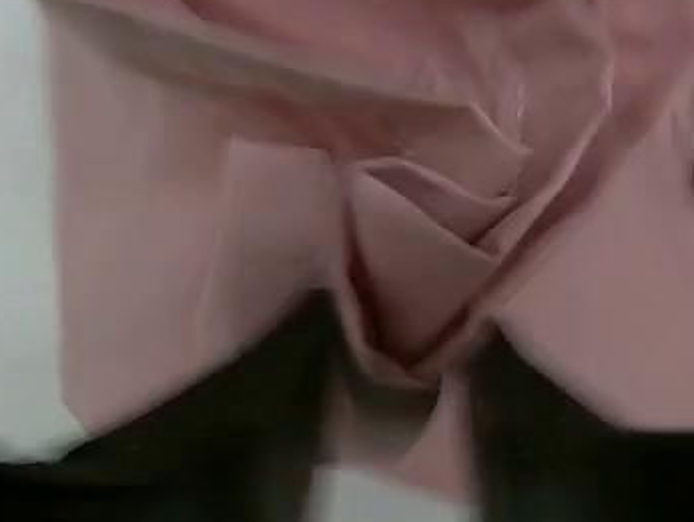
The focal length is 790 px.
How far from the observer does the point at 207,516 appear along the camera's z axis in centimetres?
10.0

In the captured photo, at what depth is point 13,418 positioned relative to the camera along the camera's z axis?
1.296 ft

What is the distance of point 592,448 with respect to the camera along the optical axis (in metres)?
0.075

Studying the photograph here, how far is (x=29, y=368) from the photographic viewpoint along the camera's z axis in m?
0.389

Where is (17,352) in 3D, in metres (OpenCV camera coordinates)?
(-0.154, 0.042, 0.387)

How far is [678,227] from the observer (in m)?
0.348

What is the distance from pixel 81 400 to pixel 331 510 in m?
0.133

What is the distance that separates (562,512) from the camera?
0.084 meters

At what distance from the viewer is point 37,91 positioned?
361mm

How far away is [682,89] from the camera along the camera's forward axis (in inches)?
12.91

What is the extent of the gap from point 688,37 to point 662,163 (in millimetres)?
56

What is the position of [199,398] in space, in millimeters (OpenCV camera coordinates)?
(-18, 17, 100)

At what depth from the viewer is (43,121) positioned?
14.31 inches

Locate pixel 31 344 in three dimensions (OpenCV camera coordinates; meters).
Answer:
(-0.147, 0.039, 0.386)

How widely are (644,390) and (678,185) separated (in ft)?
0.325
